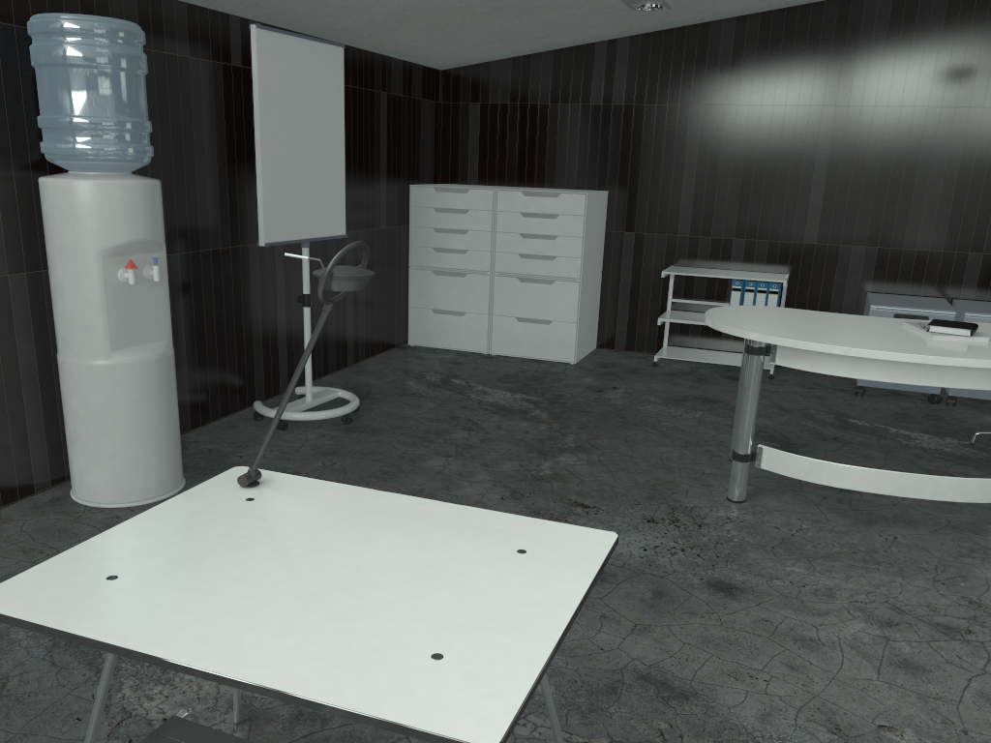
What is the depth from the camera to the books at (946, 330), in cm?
344.2
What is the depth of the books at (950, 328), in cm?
339.2
